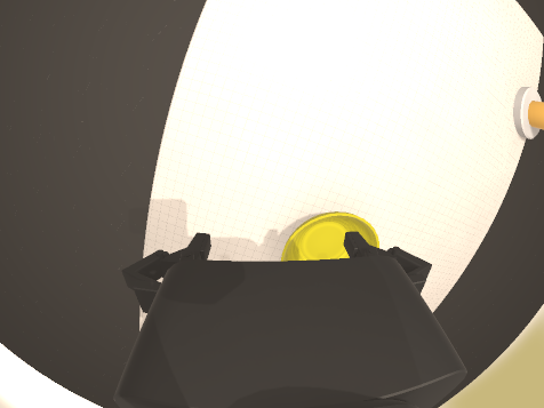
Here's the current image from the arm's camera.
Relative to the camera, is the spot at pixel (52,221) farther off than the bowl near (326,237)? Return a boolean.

True

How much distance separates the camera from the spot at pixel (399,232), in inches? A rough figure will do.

About 13 in

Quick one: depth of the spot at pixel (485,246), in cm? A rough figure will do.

About 126 cm

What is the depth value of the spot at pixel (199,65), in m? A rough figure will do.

About 0.23 m

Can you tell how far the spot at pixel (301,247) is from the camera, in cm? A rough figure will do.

About 32 cm

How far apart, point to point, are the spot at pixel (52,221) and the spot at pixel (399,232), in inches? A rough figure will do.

About 64 in

